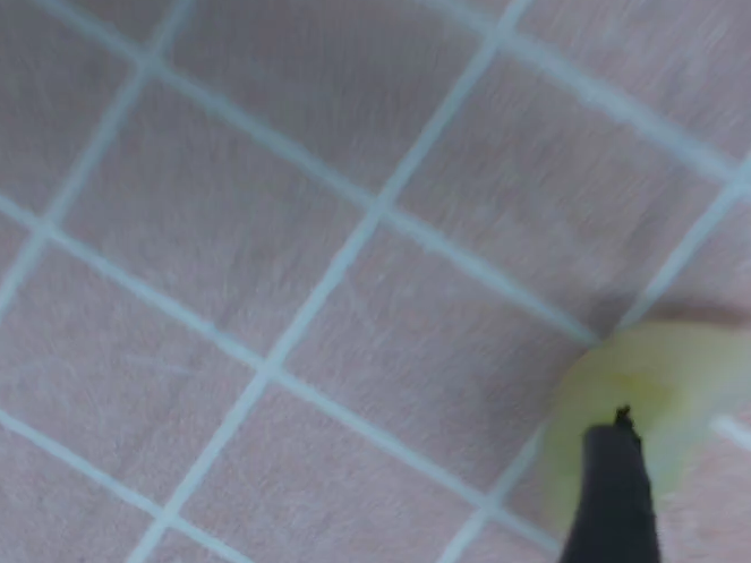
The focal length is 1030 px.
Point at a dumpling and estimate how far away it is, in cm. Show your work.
Position in the image: (659, 378)
Edge pixels: (581, 356), (691, 456)
Size in the image = sqrt((691 - 581)**2 + (456 - 356)**2) = 149 px
Real size ~ 2.8 cm
Depth = focal length * real size / size in the image = 1030 * 2.8 / 149 = 19.4 cm
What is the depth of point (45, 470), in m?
0.20
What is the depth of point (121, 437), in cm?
20.1
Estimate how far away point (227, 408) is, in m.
0.20
